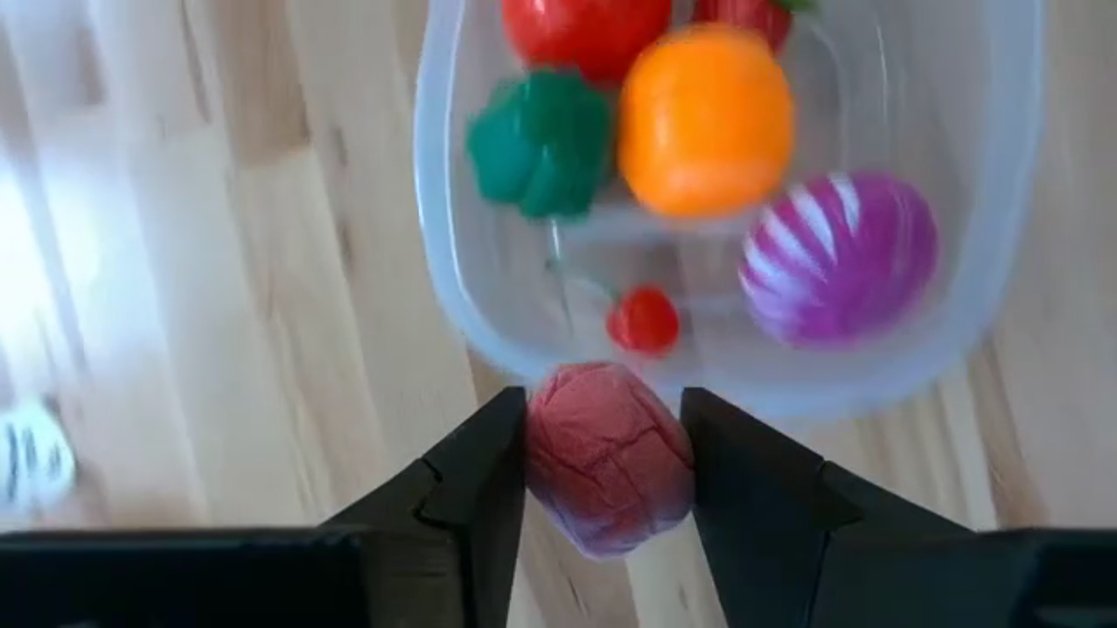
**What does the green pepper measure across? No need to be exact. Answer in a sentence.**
For the green pepper, the width is 4 centimeters.

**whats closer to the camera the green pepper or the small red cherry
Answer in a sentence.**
For the green pepper versus the small red cherry, closer to the camera is the green pepper.

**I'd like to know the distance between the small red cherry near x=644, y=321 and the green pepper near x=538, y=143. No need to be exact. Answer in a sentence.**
The vector from the small red cherry to the green pepper has a length of 7 centimeters.

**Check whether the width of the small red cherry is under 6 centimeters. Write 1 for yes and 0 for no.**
1

